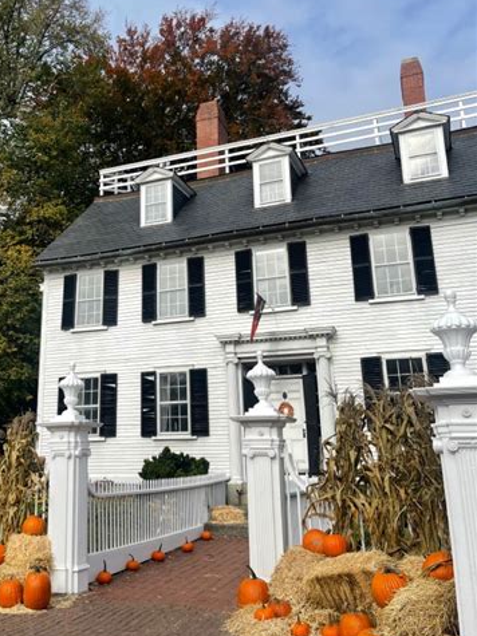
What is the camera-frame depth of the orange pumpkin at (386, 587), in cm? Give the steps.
Edge pixels: (383, 570), (383, 607)
Physical size parallel to the image plane ≈ 28.3 cm
Apparent size = 607 - 570 = 37 px
Focal length ≈ 590 px
Distance = focal length × physical size / apparent size = 590 × 28.3 / 37 = 451.3 cm
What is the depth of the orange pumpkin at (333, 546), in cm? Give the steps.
Edge pixels: (322, 545), (348, 545)
Physical size parallel to the image plane ≈ 23.3 cm
Apparent size = 348 - 322 = 26 px
Distance = focal length × physical size / apparent size = 590 × 23.3 / 26 = 528.7 cm
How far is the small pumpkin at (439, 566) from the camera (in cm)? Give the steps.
Edge pixels: (421, 566), (452, 566)
Physical size parallel to the image plane ≈ 23.0 cm
Apparent size = 452 - 421 = 31 px
Distance = focal length × physical size / apparent size = 590 × 23.0 / 31 = 437.7 cm
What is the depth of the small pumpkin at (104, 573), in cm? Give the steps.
Edge pixels: (106, 563), (96, 582)
Physical size parallel to the image plane ≈ 26.2 cm
Apparent size = √((106 - 96)² + (582 - 563)²) = 21 px
Distance = focal length × physical size / apparent size = 590 × 26.2 / 21 = 736.1 cm
